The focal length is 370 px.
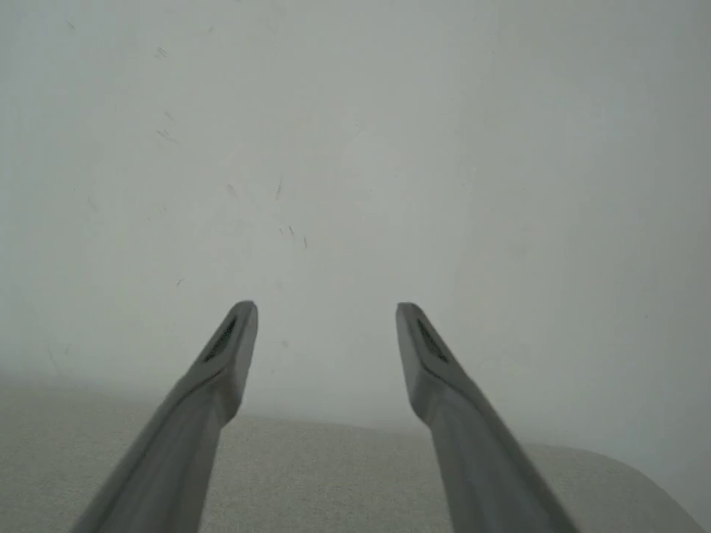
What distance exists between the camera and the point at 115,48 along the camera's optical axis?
417 millimetres

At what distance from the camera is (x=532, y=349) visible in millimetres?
500

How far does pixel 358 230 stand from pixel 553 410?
1.216 ft

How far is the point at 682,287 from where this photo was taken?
469mm

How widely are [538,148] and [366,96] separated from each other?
205 mm

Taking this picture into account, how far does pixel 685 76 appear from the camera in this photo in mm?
403

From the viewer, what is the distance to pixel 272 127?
0.43 meters

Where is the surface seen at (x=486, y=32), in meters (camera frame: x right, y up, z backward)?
(0.142, 0.253, -0.400)

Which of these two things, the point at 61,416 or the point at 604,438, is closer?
the point at 61,416

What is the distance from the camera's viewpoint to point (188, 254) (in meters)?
0.48

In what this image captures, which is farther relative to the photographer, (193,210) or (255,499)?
(193,210)

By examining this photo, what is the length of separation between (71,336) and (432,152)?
0.59 m

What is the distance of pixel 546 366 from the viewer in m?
0.51

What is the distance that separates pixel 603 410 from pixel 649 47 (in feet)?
1.48

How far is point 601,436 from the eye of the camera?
1.748 feet

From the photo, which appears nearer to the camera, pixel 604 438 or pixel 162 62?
pixel 162 62

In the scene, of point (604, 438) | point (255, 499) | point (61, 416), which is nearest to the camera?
point (255, 499)

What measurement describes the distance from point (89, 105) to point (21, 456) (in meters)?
0.41

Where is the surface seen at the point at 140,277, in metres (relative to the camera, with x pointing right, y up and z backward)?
(-0.304, -0.016, -0.493)

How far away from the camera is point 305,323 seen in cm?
50.2

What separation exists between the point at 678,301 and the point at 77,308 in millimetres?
819

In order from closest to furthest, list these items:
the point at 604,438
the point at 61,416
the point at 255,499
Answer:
the point at 255,499 < the point at 61,416 < the point at 604,438

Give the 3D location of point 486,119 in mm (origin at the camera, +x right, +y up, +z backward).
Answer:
(147, 167, -424)
